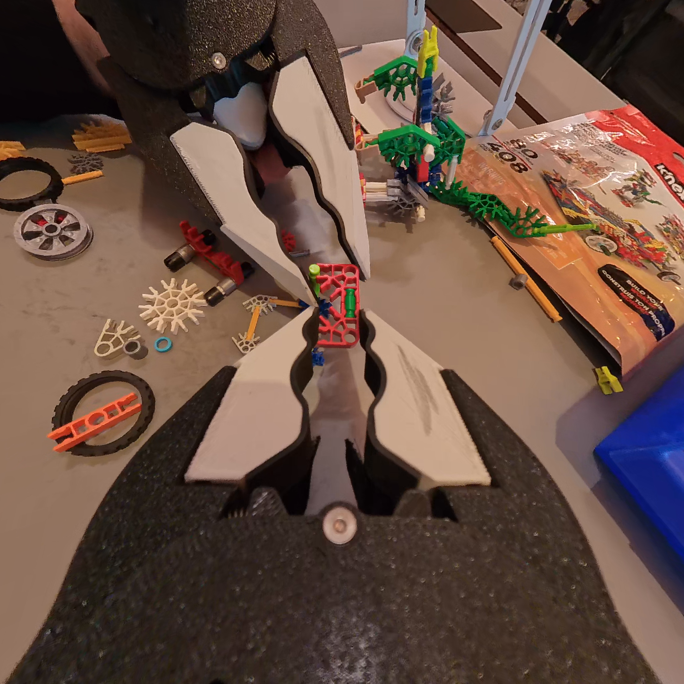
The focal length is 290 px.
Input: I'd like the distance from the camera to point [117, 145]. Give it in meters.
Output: 0.225
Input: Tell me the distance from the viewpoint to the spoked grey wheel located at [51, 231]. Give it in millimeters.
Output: 188
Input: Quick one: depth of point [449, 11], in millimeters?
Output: 412
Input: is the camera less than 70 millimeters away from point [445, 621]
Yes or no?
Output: yes
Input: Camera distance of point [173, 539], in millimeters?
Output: 53
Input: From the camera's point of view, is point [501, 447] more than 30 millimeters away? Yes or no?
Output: yes
